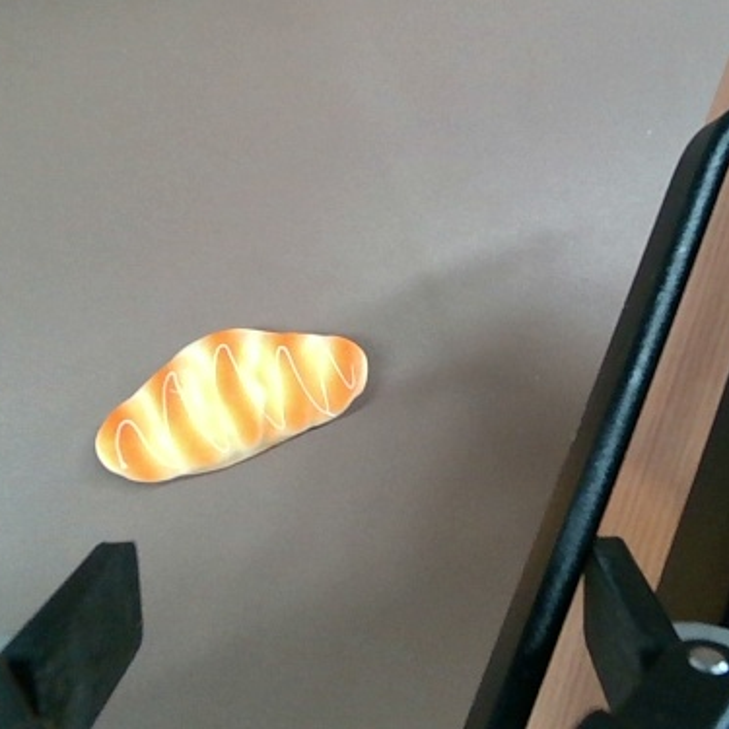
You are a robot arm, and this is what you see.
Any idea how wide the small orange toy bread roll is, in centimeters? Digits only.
6.2

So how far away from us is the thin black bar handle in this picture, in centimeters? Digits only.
14.3

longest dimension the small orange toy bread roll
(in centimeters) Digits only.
13.0

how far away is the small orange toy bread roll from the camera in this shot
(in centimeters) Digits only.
35.4

